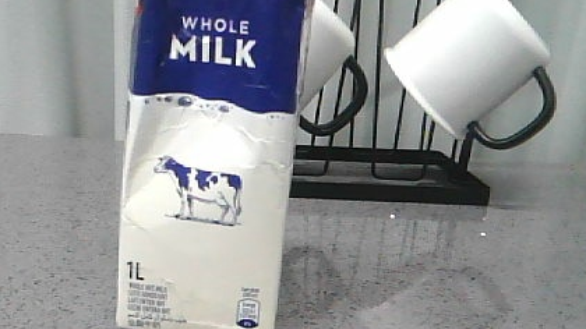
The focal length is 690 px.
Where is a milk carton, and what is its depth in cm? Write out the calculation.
Location: (208, 162)
Opposite edges: (127, 137), (293, 148)
Size in pixels = sqrt((293 - 127)^2 + (148 - 137)^2) = 166 px
True size ≈ 7.0 cm
Depth = focal length * true size / size in pixels = 690 * 7.0 / 166 = 29.1 cm
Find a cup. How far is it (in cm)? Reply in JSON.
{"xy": [472, 53], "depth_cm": 48.8}
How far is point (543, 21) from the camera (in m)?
0.678
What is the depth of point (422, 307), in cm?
37.8
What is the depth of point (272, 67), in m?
0.271
